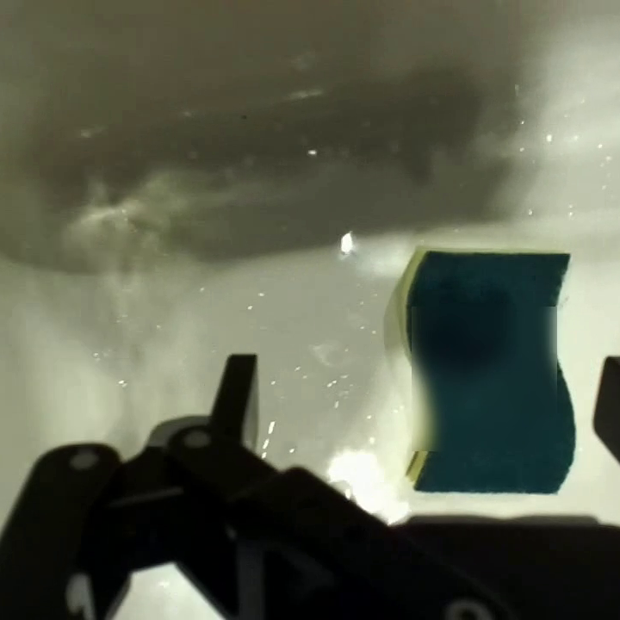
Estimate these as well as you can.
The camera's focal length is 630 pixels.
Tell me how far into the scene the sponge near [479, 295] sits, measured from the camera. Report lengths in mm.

303 mm

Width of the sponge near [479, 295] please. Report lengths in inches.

2.7 in

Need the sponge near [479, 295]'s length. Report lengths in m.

0.122 m

